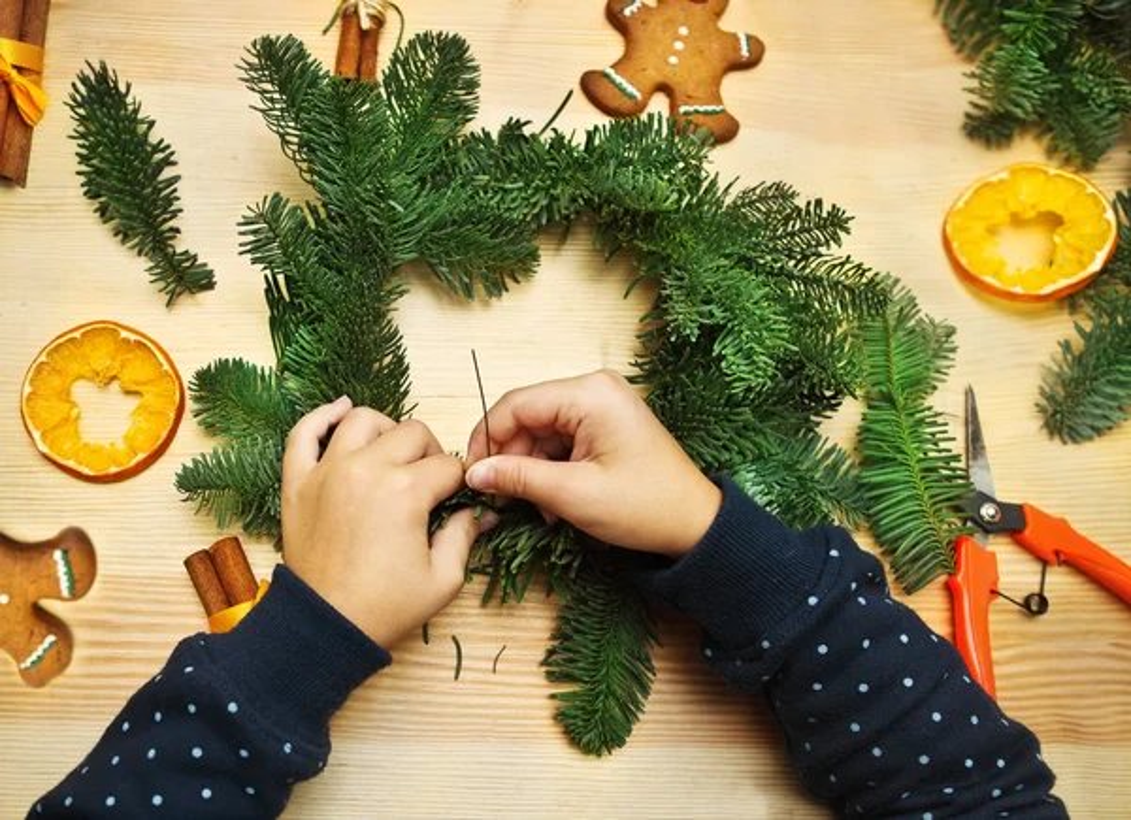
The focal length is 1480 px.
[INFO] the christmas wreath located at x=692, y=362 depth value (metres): 0.57
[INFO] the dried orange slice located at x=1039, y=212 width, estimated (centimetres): 7
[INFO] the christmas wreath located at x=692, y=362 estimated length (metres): 0.29
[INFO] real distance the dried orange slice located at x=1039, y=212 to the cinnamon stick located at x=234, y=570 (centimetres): 36
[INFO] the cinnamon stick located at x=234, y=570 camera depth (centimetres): 56
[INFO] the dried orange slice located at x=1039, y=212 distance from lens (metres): 0.62
